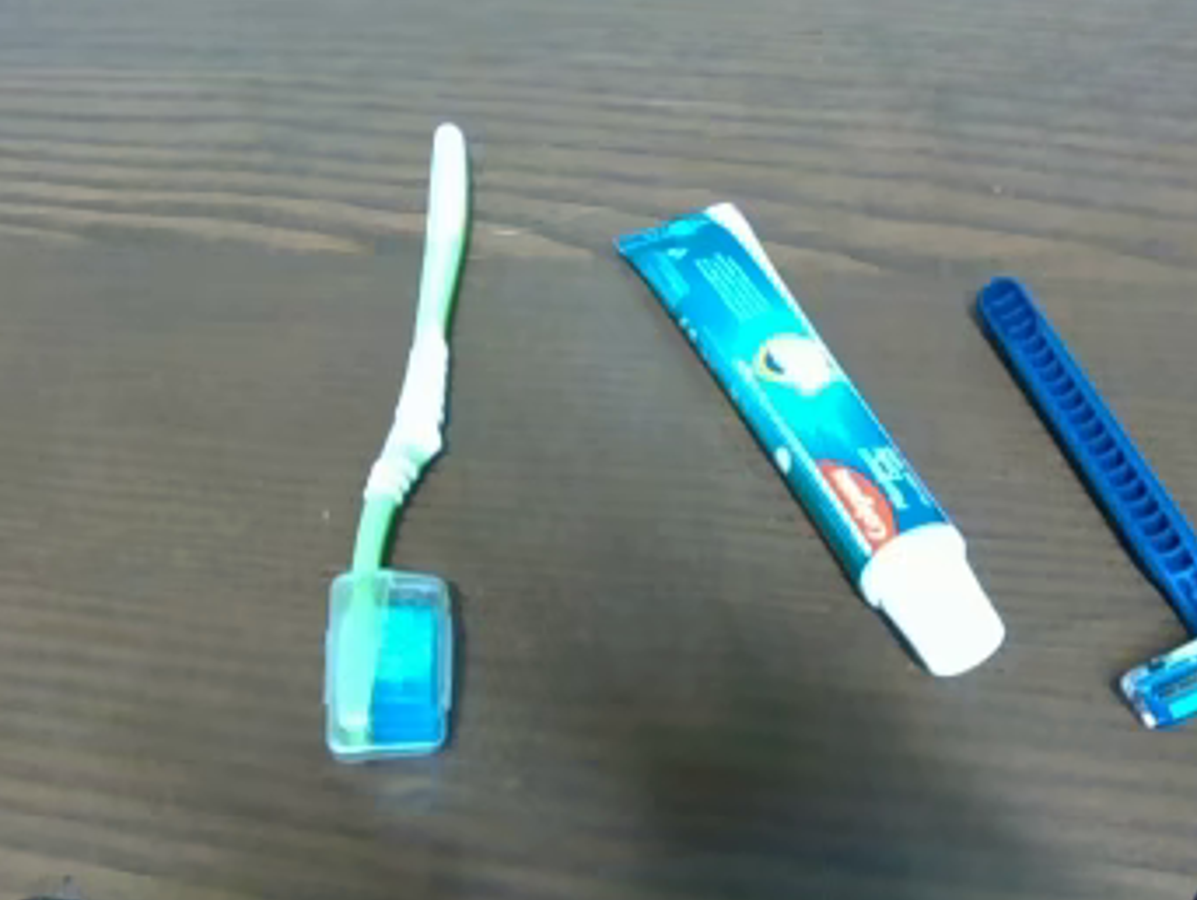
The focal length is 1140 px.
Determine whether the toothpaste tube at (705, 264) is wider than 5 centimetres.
no
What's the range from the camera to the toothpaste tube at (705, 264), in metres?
0.269
